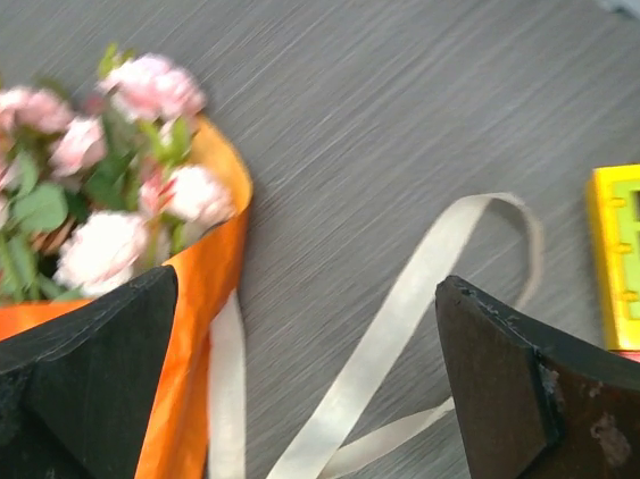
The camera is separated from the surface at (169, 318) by 148 mm.
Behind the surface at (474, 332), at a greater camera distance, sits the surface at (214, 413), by 215 mm.
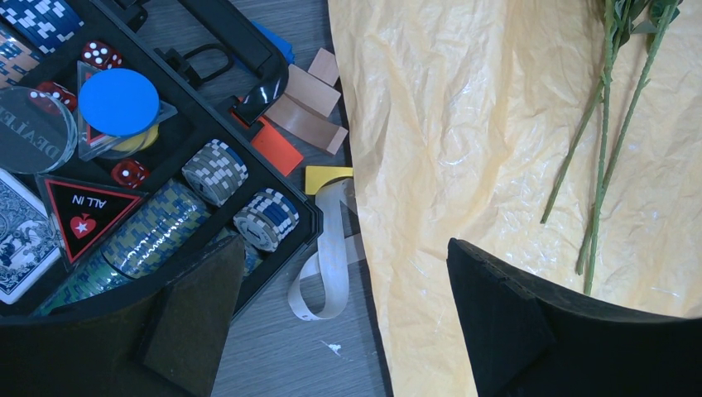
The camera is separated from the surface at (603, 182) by 371 mm.
